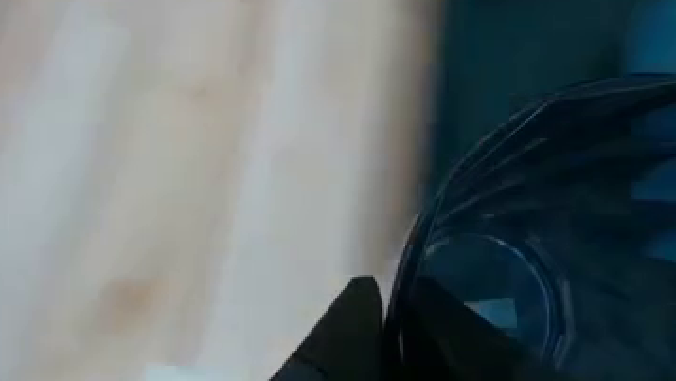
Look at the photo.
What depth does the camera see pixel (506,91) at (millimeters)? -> Around 348 millimeters
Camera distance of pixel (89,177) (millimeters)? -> Around 332 millimeters
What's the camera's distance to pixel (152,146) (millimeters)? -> Around 338 millimeters
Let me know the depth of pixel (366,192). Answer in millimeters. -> Around 332 millimeters
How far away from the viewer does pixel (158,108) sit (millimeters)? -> Around 346 millimeters
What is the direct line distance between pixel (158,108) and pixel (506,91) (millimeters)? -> Around 197 millimeters
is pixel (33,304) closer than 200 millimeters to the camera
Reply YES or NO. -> NO
